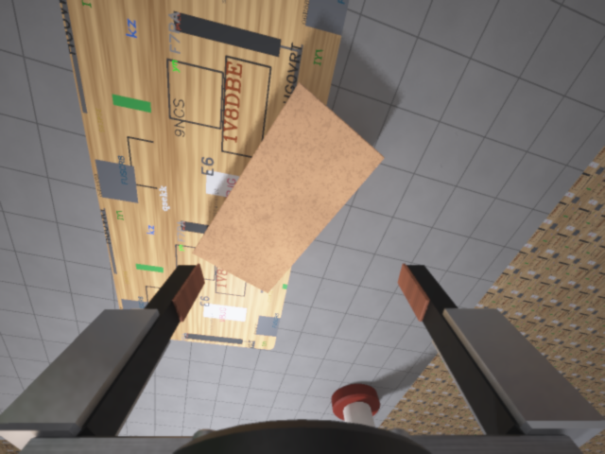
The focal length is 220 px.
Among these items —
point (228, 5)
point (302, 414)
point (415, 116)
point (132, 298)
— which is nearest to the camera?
point (228, 5)

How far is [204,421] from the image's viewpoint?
44.9 centimetres

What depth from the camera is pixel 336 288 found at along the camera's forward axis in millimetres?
312

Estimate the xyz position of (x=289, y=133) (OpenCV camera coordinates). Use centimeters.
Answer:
(-1.1, -7.8, 18.5)

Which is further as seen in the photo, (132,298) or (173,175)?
(132,298)

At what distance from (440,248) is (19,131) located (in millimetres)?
478

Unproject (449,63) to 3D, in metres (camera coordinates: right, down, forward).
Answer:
(0.135, -0.150, 0.204)

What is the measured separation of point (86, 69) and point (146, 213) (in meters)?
0.138

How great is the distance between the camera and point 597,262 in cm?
128.5

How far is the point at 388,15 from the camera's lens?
0.188 meters

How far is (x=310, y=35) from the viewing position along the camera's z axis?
192mm

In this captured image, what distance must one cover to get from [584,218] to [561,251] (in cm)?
20.2

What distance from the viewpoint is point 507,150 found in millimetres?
239

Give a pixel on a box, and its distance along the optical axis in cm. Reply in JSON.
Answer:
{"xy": [287, 192], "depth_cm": 20.6}

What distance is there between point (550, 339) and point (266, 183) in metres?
2.390

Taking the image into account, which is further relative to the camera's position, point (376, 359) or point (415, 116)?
point (376, 359)

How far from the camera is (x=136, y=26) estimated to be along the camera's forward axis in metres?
0.185

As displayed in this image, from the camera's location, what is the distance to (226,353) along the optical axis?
1.192ft
